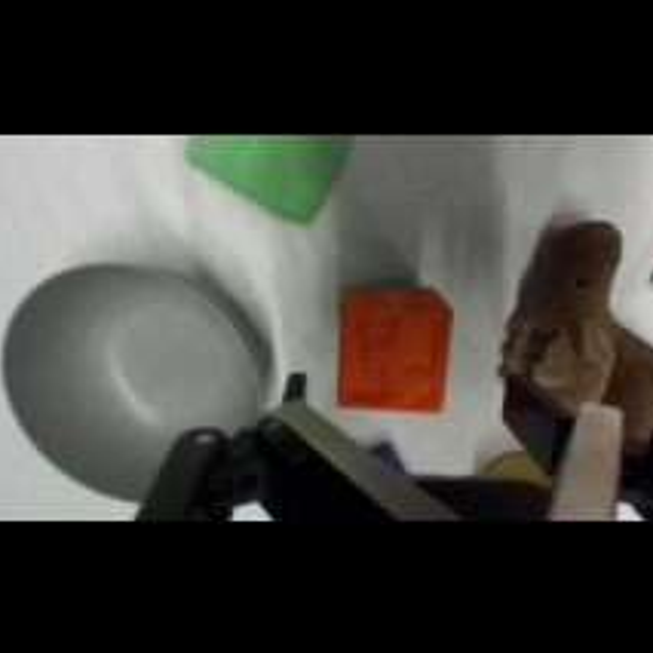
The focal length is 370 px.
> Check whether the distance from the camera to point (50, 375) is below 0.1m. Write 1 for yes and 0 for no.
0
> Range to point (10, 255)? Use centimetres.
I'd say 29.8cm.
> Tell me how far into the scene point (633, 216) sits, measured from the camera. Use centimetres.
The camera is 25.2cm from point (633, 216).
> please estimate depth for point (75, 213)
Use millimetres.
284mm from the camera.
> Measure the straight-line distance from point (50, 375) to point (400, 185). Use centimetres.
Straight line: 28.9cm.
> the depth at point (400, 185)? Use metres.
0.259m.
